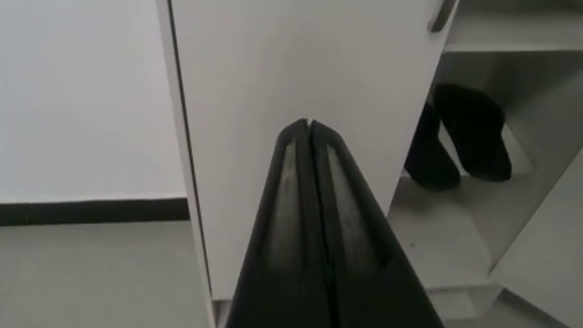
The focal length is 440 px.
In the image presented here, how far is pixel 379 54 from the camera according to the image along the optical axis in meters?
0.399

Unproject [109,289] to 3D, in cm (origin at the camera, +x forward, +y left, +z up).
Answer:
(86.8, 36.8, -25.4)

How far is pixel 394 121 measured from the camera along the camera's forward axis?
465 mm

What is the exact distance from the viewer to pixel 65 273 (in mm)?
882

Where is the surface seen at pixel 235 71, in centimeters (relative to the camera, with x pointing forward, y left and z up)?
(38.5, 5.1, 8.2)

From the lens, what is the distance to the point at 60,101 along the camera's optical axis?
72.7 centimetres

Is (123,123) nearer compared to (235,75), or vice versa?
(235,75)

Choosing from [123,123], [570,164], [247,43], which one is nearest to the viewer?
[247,43]

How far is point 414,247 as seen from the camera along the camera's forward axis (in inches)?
32.42

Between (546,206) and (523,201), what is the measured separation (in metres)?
0.068

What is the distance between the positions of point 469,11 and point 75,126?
2.173 ft

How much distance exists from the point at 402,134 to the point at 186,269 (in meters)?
0.601

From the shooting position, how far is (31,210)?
2.978ft

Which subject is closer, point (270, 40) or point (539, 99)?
point (270, 40)

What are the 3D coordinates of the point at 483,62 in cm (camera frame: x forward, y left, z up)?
(78.1, -33.8, 18.1)

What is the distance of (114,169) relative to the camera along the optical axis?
2.809 ft

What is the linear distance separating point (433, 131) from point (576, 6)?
0.814ft

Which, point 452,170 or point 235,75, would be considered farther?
point 452,170

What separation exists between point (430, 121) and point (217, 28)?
0.454 m

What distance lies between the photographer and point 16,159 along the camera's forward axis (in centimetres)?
81.2

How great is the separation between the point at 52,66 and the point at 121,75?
0.105m

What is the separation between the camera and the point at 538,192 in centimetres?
67.2

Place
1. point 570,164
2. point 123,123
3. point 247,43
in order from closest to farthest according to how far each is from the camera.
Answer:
point 247,43 < point 570,164 < point 123,123
